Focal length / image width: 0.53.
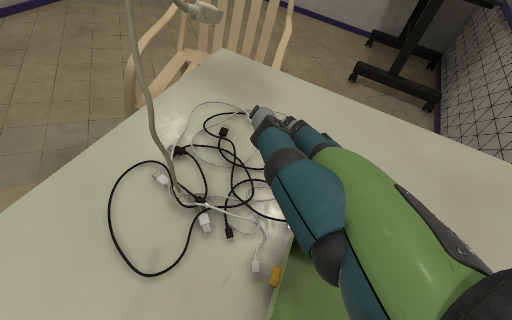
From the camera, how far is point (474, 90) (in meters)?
1.66

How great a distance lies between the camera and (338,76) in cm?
222.9

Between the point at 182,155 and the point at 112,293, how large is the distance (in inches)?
9.59

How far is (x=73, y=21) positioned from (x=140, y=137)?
2223 millimetres

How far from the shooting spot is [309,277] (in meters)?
0.40

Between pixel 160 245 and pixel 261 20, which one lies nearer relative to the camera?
pixel 160 245

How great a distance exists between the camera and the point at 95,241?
1.267 ft

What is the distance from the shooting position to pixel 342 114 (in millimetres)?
676

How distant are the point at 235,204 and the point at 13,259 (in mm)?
300

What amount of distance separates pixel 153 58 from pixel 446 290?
218.7 cm

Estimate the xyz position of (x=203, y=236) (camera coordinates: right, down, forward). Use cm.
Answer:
(-7.9, 11.5, 41.7)

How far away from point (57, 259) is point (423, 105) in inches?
95.85

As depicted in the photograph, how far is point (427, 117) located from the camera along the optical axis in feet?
6.73

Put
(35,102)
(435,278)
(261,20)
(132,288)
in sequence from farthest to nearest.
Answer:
(261,20)
(35,102)
(132,288)
(435,278)

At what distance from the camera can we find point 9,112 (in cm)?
143.7

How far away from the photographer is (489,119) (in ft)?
4.45

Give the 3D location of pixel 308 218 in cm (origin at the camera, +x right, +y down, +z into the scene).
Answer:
(1.9, 2.1, 10.0)

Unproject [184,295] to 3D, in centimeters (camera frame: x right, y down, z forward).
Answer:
(-9.3, 17.6, 36.0)

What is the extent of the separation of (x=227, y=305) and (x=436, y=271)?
343 mm

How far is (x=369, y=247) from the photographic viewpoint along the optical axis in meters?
0.08

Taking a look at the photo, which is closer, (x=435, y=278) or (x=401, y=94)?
(x=435, y=278)

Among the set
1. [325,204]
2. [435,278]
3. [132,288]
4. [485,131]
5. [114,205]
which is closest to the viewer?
[435,278]

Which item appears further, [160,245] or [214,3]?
[214,3]
